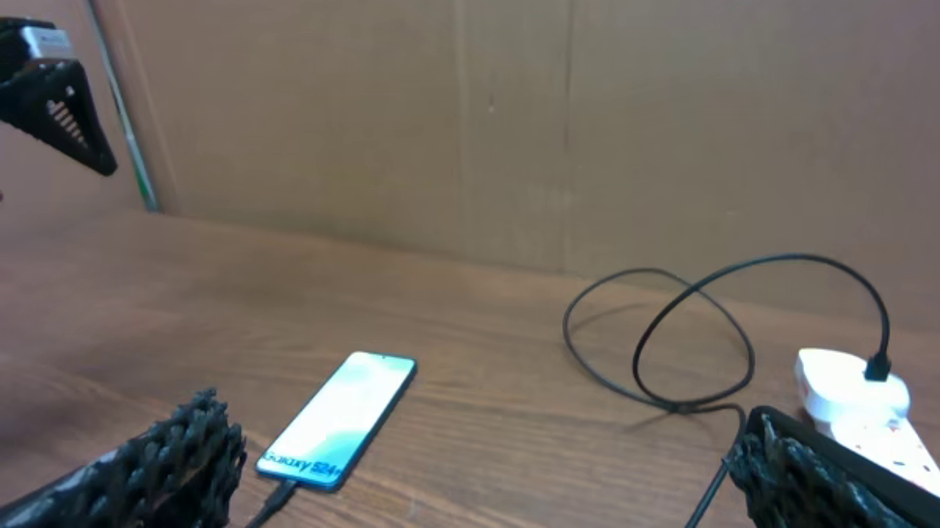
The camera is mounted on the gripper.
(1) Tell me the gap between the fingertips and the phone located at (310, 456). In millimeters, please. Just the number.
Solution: 368
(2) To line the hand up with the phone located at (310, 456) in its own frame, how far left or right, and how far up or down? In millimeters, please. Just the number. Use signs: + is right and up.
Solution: -150, -251
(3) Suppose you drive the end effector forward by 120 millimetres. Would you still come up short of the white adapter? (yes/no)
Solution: Yes.
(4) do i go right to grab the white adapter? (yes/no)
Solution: Yes.
